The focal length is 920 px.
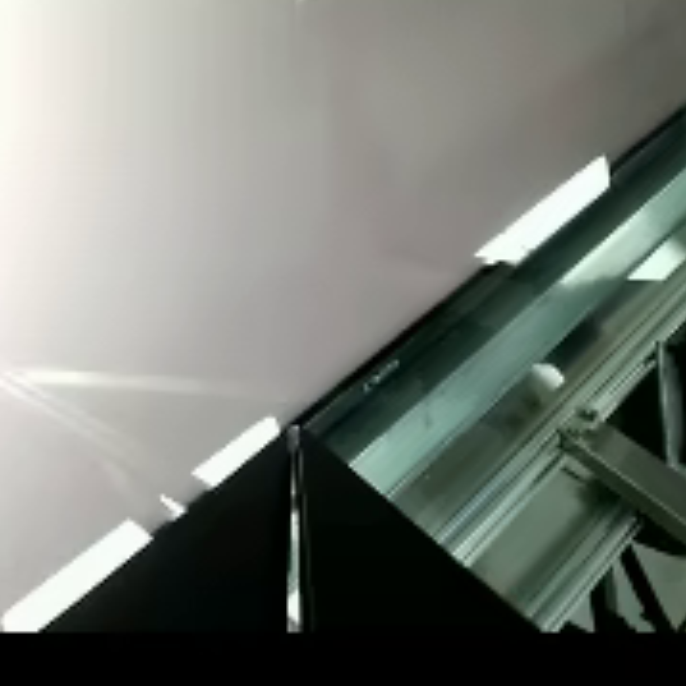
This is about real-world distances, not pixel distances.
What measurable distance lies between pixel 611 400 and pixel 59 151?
1.441 ft

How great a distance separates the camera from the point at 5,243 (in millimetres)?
335

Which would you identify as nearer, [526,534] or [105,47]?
[105,47]

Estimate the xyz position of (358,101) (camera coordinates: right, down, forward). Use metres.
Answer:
(0.007, -0.118, 0.449)

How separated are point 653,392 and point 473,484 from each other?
0.19m

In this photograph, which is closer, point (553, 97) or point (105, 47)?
point (105, 47)

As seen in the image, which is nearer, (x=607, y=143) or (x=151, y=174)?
(x=151, y=174)

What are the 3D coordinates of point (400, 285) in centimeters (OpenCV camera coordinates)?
(3.2, -3.2, 51.3)

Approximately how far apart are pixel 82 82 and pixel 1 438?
142 millimetres

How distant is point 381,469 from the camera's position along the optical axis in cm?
51.2

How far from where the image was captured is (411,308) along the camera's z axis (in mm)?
528

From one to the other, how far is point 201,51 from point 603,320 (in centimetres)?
39.5

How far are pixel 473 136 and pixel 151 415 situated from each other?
0.25 m

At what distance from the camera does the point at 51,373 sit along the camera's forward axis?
14.38 inches

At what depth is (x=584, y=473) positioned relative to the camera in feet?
2.11

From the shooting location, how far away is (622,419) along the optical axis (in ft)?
2.23

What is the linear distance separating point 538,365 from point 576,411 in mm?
49

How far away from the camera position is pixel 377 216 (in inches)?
18.99

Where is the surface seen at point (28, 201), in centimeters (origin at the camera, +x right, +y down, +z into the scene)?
(-11.7, -5.3, 33.7)

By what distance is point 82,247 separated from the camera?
35.9 cm

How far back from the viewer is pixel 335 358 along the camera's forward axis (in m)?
0.49
